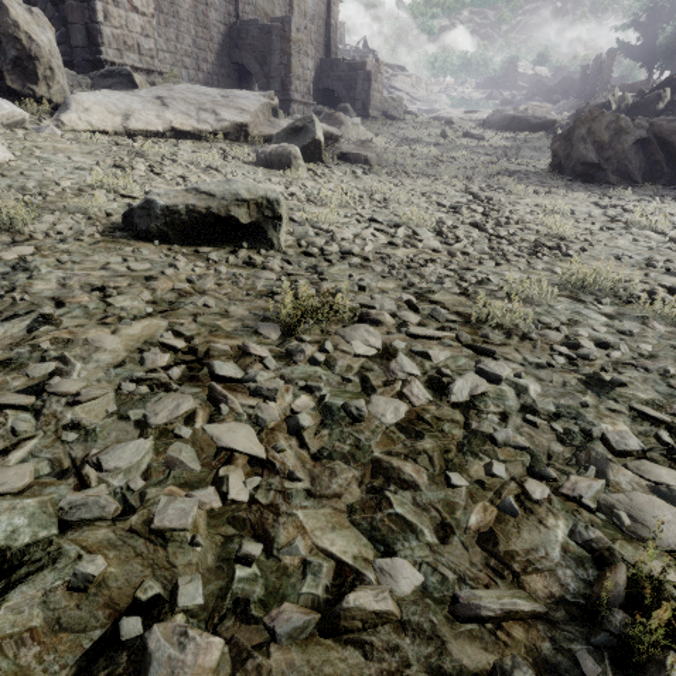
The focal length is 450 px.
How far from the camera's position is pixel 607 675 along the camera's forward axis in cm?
86

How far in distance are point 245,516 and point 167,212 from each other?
2.75 metres

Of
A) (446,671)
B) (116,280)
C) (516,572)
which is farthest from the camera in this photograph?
(116,280)

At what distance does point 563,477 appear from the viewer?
1.41m

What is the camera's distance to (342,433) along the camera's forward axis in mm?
1517

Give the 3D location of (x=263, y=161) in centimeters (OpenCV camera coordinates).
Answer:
(-128, -297, 784)

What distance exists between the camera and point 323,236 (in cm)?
419

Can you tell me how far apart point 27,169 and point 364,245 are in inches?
155

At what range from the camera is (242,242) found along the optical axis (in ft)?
11.5

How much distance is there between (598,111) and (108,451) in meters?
14.3

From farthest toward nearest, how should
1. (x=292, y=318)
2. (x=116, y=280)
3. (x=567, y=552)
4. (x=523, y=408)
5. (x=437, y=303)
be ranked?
1. (x=437, y=303)
2. (x=116, y=280)
3. (x=292, y=318)
4. (x=523, y=408)
5. (x=567, y=552)

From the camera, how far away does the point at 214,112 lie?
392 inches

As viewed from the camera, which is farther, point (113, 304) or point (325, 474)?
point (113, 304)

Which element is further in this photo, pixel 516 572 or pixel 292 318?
pixel 292 318

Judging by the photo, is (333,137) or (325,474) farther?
(333,137)

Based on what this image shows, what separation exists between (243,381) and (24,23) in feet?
32.6

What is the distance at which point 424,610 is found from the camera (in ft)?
3.14

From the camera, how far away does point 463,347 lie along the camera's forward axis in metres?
2.25

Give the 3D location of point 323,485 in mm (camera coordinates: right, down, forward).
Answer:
(-45, 428, 1279)

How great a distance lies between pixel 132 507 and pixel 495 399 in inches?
53.5

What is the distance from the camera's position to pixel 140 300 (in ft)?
7.77

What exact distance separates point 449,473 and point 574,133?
14.1m

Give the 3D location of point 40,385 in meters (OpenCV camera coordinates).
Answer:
(-1.06, 0.17, 1.57)
